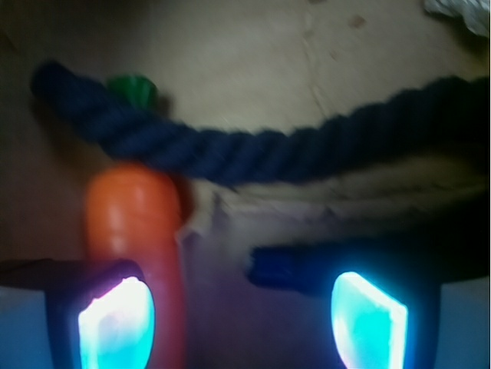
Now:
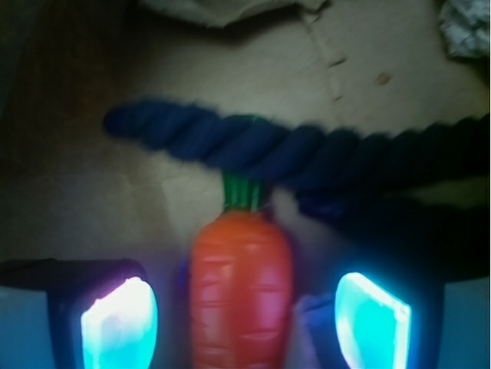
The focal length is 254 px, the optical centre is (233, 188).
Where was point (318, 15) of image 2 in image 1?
out of view
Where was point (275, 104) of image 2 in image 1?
[250, 31]
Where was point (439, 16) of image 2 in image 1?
out of view
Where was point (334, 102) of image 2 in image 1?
[306, 37]
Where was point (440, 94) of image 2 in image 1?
[409, 45]
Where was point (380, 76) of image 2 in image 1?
[355, 18]
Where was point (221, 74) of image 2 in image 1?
out of view
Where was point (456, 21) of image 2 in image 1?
out of view
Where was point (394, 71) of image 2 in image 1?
[369, 16]
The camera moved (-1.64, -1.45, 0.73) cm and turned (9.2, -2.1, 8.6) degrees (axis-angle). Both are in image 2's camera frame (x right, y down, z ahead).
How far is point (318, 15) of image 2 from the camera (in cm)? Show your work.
Same point in image 1: out of view, so can't triangulate
Depth by eye ≈ 10.7 cm
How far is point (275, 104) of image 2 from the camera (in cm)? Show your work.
Same point in image 1: (250, 31)
Lens distortion: small
Corrected for the turn = (250, 31) rotated by (-9.2, 2.1, -8.6) degrees = (239, 81)
Shift in x = 239 - 275 = -36 px
Pixels from centre = 239 - 233 = 6 px
Depth = (focal length × move right - pixels from centre × move ahead) / shift = (254 × (-1.64) - 6 × 0.73) / (-36) = (-416.56 - 4.38) / (-36) = -420.94 / (-36) = 11.7 cm
